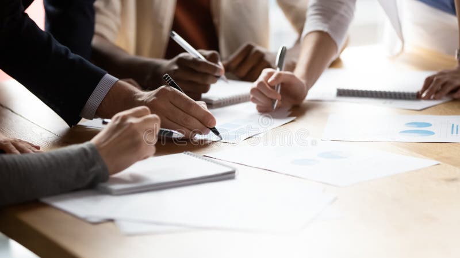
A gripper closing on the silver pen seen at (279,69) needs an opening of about 1.0cm.
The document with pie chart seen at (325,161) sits 104.8cm from the camera.
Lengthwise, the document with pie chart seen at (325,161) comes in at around 30.0cm.
